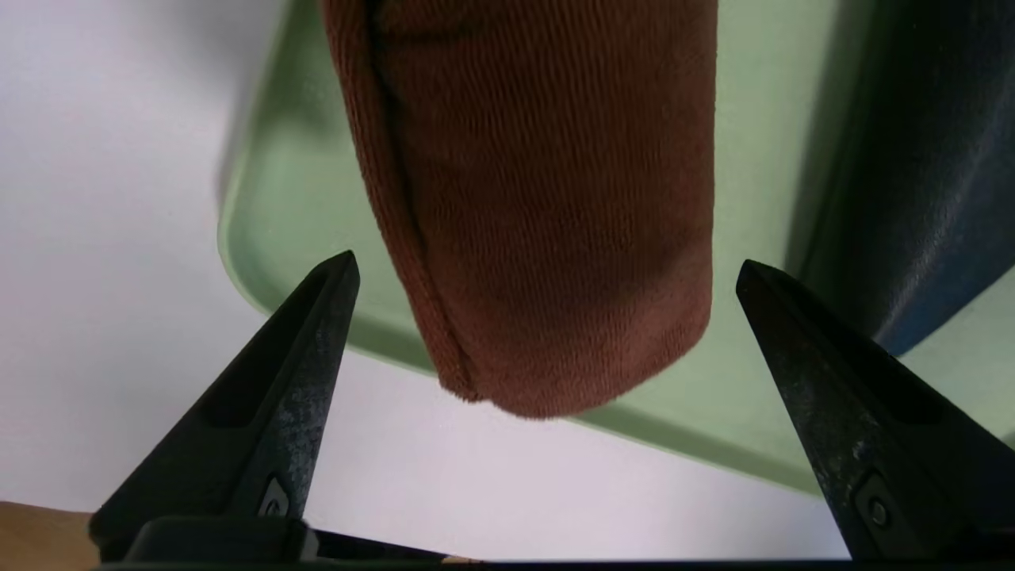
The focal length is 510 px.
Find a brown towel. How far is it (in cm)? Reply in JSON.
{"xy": [540, 199], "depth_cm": 9.7}
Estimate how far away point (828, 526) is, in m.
0.310
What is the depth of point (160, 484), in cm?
6.4
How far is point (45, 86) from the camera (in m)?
0.135
